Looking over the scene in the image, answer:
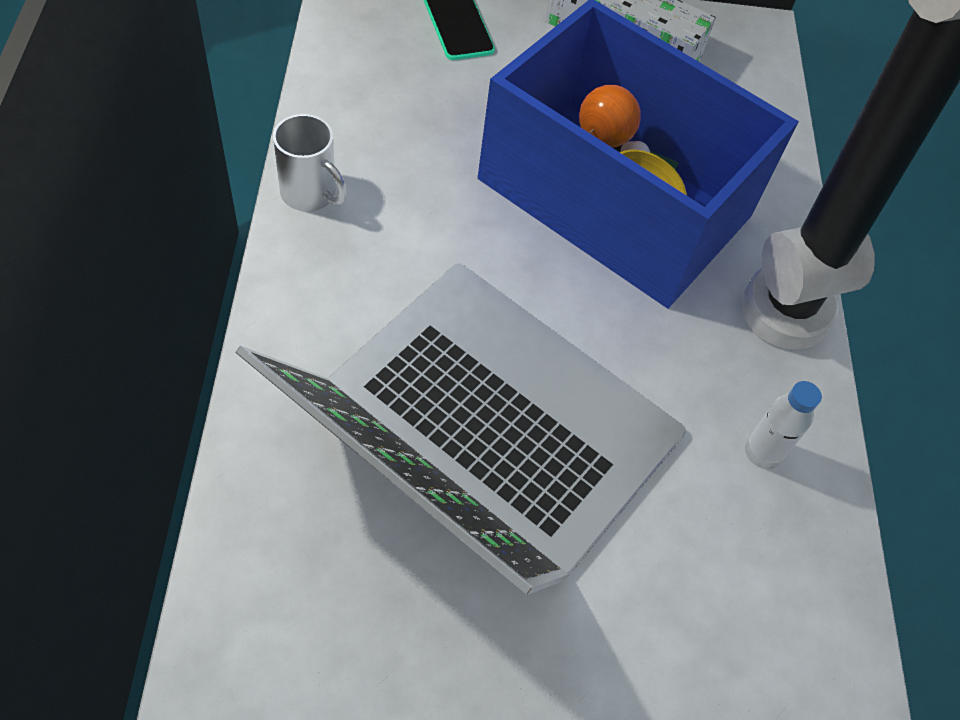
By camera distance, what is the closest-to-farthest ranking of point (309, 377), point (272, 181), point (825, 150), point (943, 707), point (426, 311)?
point (309, 377) < point (426, 311) < point (272, 181) < point (943, 707) < point (825, 150)

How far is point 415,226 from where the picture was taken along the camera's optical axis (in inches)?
48.48

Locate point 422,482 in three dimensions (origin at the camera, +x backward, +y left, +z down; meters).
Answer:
(-0.893, 0.052, 0.110)

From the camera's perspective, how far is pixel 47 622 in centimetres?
119.0

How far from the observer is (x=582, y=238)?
1.219m

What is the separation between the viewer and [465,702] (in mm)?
937

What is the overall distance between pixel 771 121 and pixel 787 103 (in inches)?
11.11

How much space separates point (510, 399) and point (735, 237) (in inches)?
15.48

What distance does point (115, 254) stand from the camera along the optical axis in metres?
1.309

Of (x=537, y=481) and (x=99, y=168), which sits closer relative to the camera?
(x=537, y=481)

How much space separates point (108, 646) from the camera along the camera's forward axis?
1.443 meters

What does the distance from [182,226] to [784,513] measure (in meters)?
1.061

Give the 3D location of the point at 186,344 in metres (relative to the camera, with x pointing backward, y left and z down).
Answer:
(-1.727, 0.512, -0.027)

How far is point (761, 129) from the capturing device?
1174 millimetres

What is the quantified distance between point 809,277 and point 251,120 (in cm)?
152.5

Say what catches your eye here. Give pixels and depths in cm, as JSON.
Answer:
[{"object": "mug", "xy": [308, 172], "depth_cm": 117.0}]

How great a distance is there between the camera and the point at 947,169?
2359mm

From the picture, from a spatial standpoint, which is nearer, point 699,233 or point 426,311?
point 699,233
